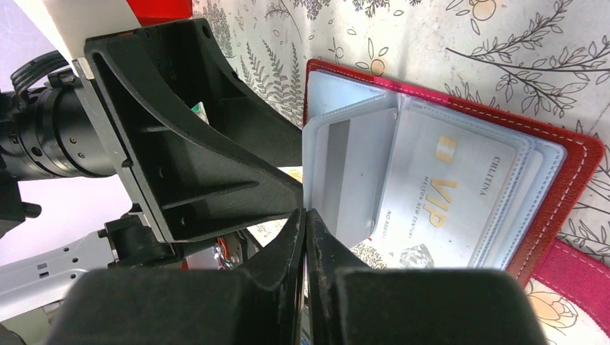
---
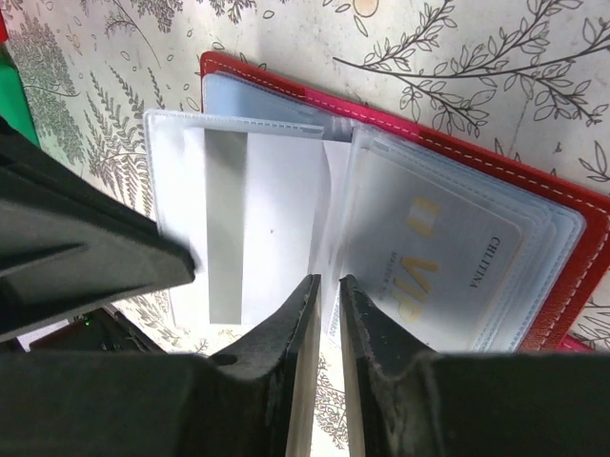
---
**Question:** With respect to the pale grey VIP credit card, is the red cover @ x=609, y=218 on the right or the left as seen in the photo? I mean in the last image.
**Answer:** right

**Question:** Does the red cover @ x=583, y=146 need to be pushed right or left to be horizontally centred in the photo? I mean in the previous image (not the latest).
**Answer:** left

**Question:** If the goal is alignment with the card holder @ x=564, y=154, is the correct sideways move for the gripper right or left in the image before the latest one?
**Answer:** right

